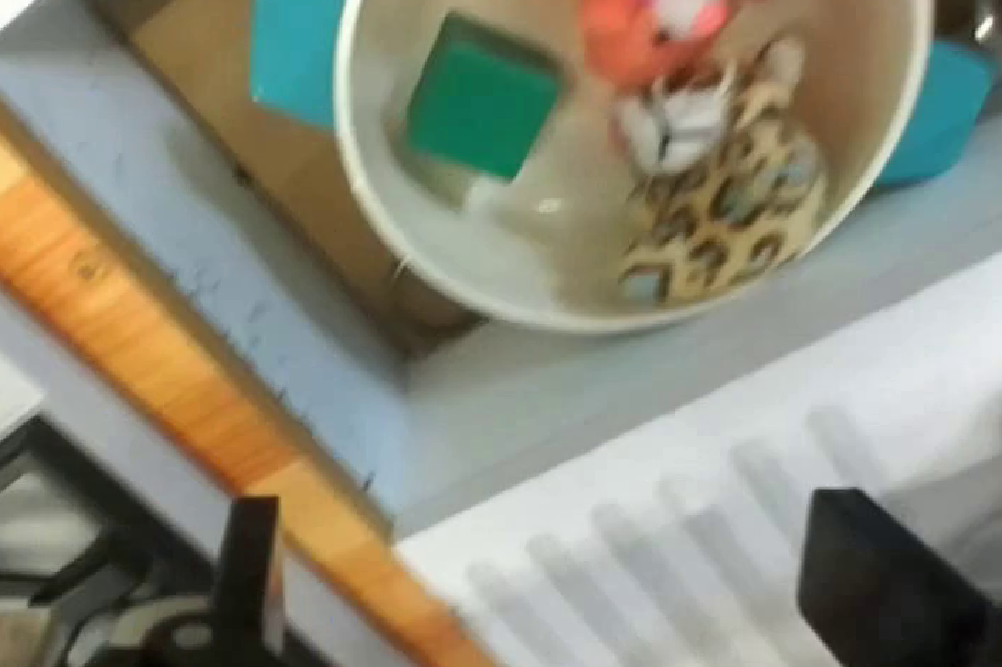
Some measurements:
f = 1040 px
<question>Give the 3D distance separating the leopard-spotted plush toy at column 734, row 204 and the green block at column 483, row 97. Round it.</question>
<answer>0.07 m</answer>
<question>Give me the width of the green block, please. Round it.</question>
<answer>0.03 m</answer>
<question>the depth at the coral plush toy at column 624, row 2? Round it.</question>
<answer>0.24 m</answer>
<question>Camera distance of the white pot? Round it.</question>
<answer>0.27 m</answer>
